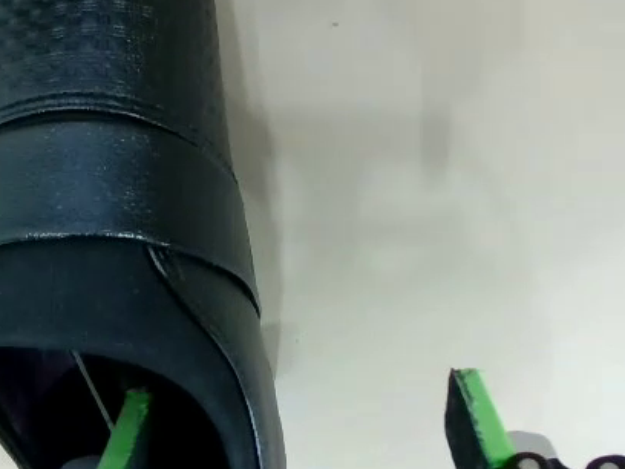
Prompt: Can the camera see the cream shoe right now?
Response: no

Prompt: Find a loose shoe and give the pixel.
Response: (77, 160)

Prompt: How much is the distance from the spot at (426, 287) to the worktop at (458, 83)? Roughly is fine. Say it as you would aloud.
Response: seven centimetres

